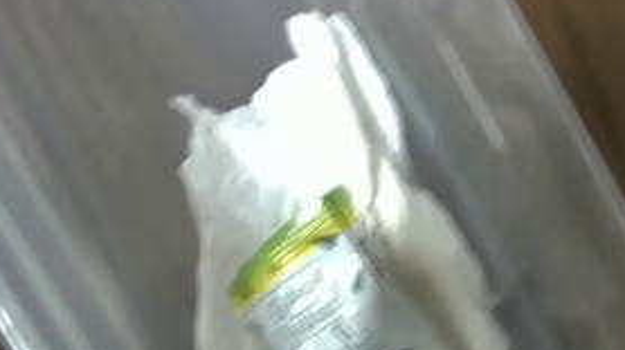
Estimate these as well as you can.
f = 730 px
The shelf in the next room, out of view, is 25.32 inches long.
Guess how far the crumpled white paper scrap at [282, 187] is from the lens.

Close to 23.3 centimetres.

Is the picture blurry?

Yes, it's quite blurry.

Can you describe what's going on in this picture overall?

A crumpled white item, which looks like a plastic bag or wrapper, lies on a greyish surface that seems to be a clear plastic container. It has a green and yellow band with blurry printing below it. The picture is blurry, and a bit of brown shows in the upper right corner.

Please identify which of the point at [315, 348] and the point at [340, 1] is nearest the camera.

It looks like the point at [315, 348] is nearer.

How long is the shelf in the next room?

25.32 inches

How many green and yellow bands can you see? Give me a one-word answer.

One

